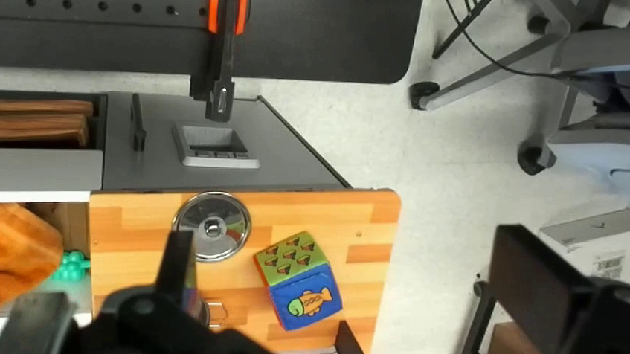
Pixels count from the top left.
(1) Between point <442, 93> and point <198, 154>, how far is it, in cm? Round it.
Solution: 71 centimeters.
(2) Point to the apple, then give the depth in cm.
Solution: Not in this picture.
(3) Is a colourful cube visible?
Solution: Yes.
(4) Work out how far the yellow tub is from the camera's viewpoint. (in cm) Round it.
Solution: Yellow tub not visible.
